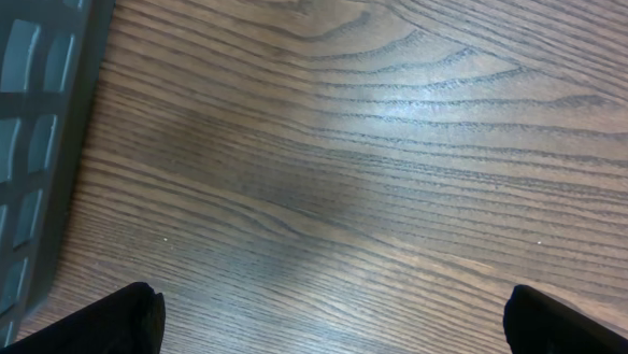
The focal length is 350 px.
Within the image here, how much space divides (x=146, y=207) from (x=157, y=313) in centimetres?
13.6

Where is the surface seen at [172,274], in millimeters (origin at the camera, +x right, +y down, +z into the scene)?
(-91, 63, 225)

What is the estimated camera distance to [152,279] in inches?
8.89

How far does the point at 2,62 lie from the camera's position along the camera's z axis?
12.2 centimetres

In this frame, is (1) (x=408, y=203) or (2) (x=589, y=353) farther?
(1) (x=408, y=203)

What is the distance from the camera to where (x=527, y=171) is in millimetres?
208

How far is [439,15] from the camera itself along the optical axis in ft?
0.632

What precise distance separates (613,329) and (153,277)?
1.014 ft

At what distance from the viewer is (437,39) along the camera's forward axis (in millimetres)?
195

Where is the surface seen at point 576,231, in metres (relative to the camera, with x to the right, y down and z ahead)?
(0.167, 0.035, 0.215)

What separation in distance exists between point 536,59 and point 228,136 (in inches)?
7.22

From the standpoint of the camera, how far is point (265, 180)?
0.695 ft

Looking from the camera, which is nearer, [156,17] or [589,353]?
[589,353]

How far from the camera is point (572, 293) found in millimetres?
223

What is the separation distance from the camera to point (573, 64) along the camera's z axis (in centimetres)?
19.6

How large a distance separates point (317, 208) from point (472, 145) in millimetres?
100

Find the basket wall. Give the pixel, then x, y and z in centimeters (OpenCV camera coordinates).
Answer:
(22, 147), at (-11.9, -1.2, 14.5)

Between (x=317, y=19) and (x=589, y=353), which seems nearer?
(x=589, y=353)
